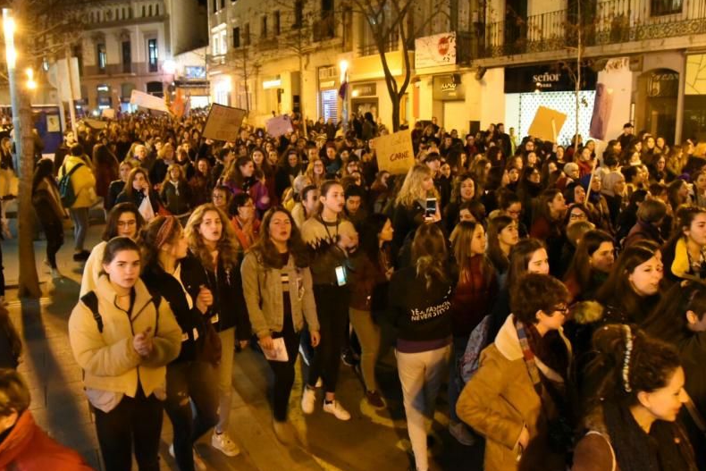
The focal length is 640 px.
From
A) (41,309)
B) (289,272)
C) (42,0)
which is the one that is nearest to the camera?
(289,272)

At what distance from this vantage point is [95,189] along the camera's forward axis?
11.0 meters

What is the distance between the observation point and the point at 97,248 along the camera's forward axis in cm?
406

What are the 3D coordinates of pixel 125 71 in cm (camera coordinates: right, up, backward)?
(-2422, 1756, -6893)

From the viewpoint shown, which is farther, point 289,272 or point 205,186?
point 205,186

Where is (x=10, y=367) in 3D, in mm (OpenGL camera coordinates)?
(-1887, -728, -3629)

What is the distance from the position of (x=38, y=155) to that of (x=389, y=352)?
1226cm

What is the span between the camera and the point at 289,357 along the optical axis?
4982 mm

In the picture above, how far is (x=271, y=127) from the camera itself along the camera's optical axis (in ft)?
51.8

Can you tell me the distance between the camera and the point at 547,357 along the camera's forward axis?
3.28 meters

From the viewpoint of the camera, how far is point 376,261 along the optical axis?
18.5ft

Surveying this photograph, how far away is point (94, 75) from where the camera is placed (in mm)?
71505

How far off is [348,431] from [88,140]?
50.9 feet

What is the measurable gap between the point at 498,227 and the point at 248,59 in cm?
3888

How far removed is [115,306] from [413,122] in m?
24.2

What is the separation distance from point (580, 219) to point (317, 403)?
2.92 m

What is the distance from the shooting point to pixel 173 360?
392 cm

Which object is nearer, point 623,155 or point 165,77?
point 623,155

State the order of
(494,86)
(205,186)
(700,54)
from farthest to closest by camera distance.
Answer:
1. (494,86)
2. (700,54)
3. (205,186)

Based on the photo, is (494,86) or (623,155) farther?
(494,86)

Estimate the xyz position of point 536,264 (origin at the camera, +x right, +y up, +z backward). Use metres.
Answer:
(1.12, -0.18, -3.86)

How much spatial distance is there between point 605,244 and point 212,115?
9.06 metres

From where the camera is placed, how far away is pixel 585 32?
17.8m
